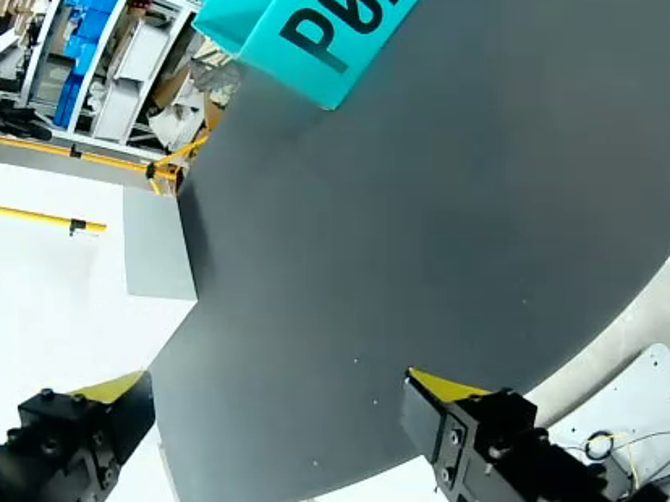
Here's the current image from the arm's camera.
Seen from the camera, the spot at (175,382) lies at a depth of 62.9 centimeters.
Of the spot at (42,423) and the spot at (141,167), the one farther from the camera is the spot at (141,167).
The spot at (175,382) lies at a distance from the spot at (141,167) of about 194.0 centimeters.
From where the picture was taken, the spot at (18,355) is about 101.2 centimeters away.
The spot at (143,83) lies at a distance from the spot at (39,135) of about 78.3 centimeters.
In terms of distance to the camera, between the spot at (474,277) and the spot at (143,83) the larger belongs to the spot at (143,83).
